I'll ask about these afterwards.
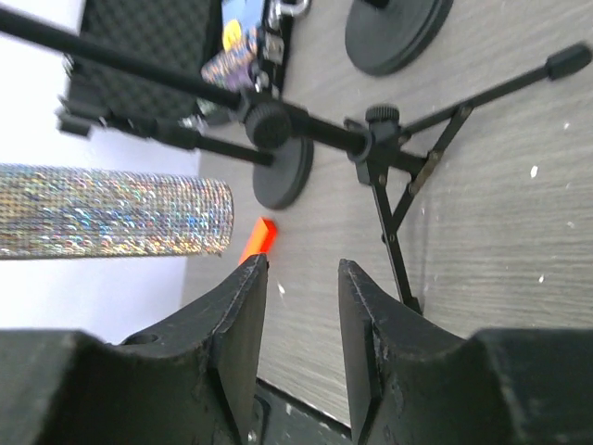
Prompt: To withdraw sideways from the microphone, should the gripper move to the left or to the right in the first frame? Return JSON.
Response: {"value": "right"}

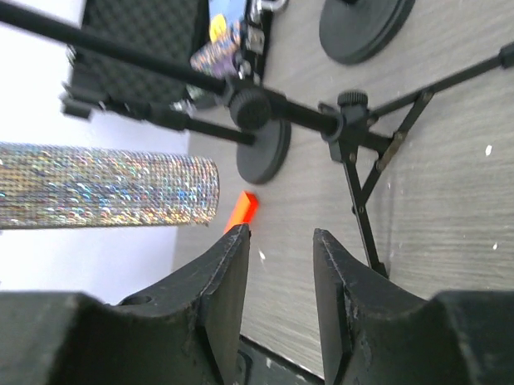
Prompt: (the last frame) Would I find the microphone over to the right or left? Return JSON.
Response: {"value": "left"}

